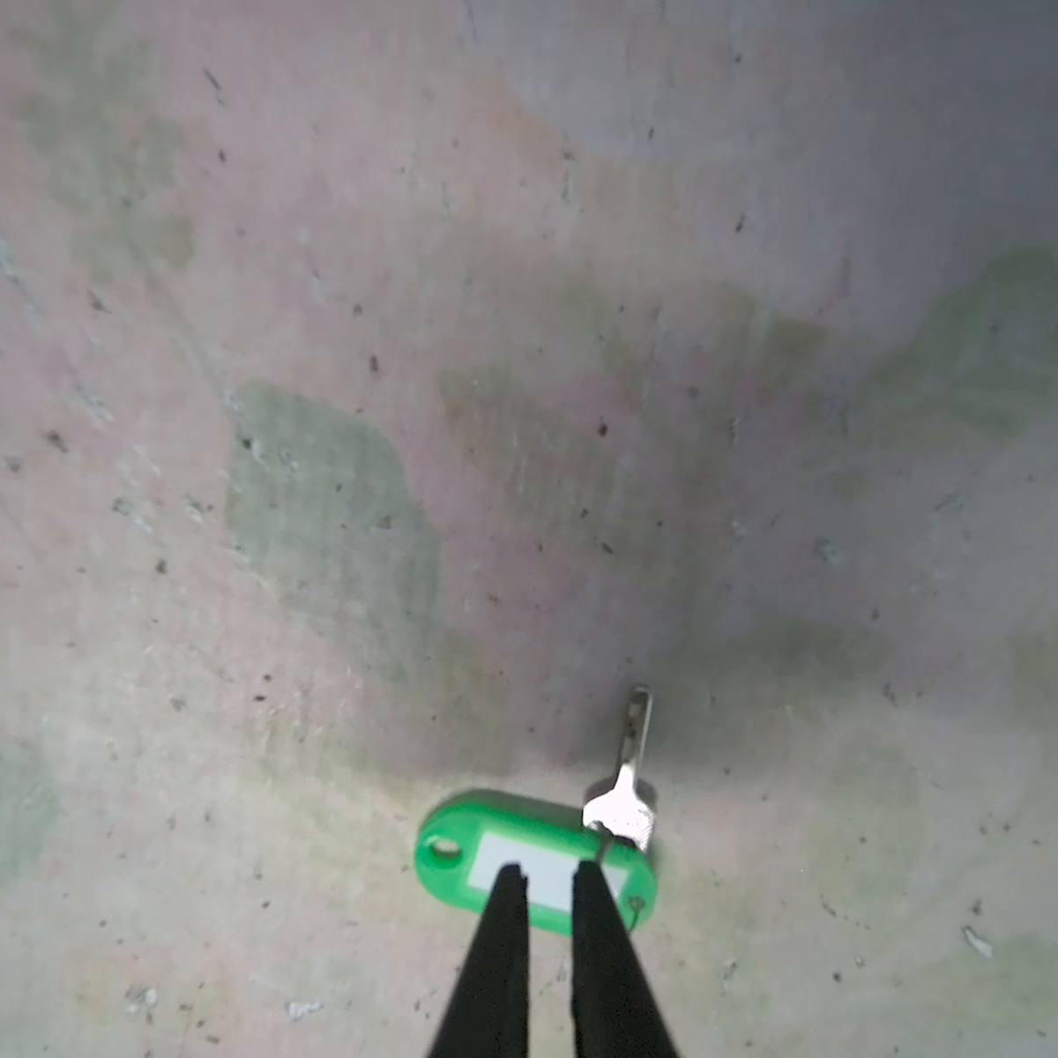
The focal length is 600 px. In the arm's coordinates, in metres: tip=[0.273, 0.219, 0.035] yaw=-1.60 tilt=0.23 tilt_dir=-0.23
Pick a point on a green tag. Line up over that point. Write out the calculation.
Green tag: at (504, 809)
Spot straight below the gripper: (531, 799)
Gap right in the picture ≈ -0.006 m
Gap up in the picture ≈ -0.002 m
Picture right, in the arm's axes = (cos(yaw), sin(yaw)) = (cos(-1.60), sin(-1.60)) = (-0.029, -1.000)
Picture up, in the arm's axes = (-sin(yaw), cos(yaw)) = (1.000, -0.029)
Move = gap right × picture right + gap up × picture up = -0.006 × (-0.029, -1.000) + (-0.002) × (1.000, -0.029) = (-0.002, 0.006) m
New position = tip + move = (0.273, 0.219) + (-0.002, 0.006) = (0.271, 0.225) m
Distance to move = √((-0.002)² + 0.006²) = 0.006 m
Already lined up (within 0.02 m)? 0.006 < 0.02, so yes
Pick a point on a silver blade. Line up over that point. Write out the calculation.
Silver blade: at (638, 734)
Spot straight below the gripper: (531, 799)
Gap right in the picture ≈ 0.021 m
Gap up in the picture ≈ 0.013 m
Picture right, in the arm's axes = (cos(yaw), sin(yaw)) = (cos(-1.60), sin(-1.60)) = (-0.029, -1.000)
Picture up, in the arm's axes = (-sin(yaw), cos(yaw)) = (1.000, -0.029)
Move = gap right × picture right + gap up × picture up = 0.021 × (-0.029, -1.000) + 0.013 × (1.000, -0.029) = (0.012, -0.021) m
New position = tip + move = (0.273, 0.219) + (0.012, -0.021) = (0.285, 0.198) m
Distance to move = √(0.012² + (-0.021)²) = 0.024 m
Already lined up (within 0.02 m)? 0.024 ≥ 0.02, so no
